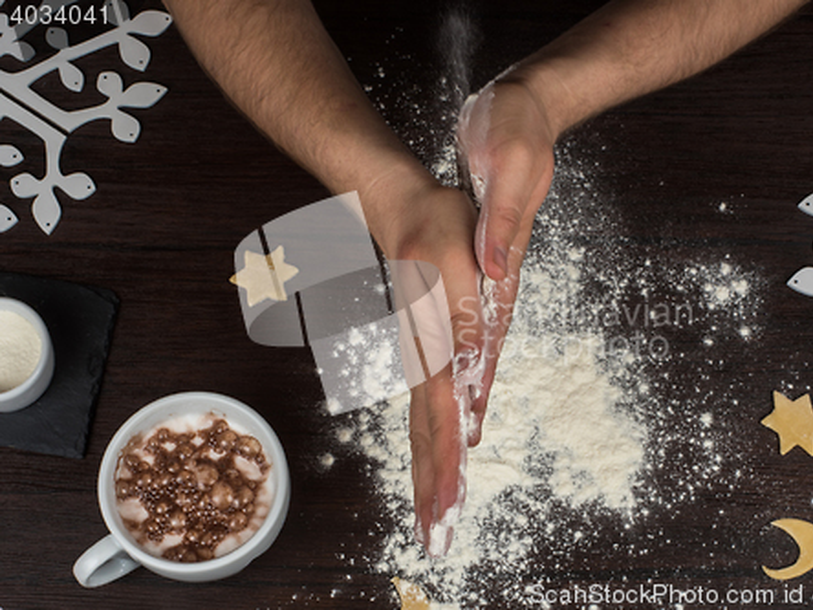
Of the white ceramic mug located at 121,539 and the gold star ornament located at 795,424, nearest the camera position is the white ceramic mug.
Between the gold star ornament located at 795,424 and the gold crescent moon ornament located at 806,548, the distance is 83 millimetres.
The image puts the gold crescent moon ornament located at 806,548 at a depth of 596 millimetres.
